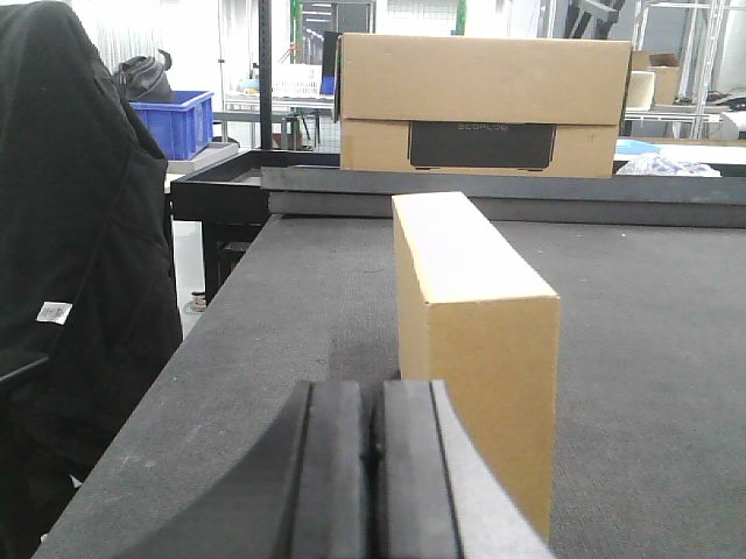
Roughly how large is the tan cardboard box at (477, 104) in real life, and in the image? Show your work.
Actual size ≈ 46.2 cm
Endpoints: (338, 101), (621, 109)
Apparent size = sqrt((621 - 338)^2 + (109 - 101)^2) = 283 px
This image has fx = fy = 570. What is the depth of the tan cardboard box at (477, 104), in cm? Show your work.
Distance = focal length * actual size / apparent size = 570 * 46.2 / 283 = 93.1 cm
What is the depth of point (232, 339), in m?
0.533
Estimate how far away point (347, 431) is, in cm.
9.2
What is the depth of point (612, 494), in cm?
34.6
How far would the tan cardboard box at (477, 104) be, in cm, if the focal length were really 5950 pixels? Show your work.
Distance = focal length * actual size / apparent size = 5950 * 46.2 / 283 = 971.3 cm
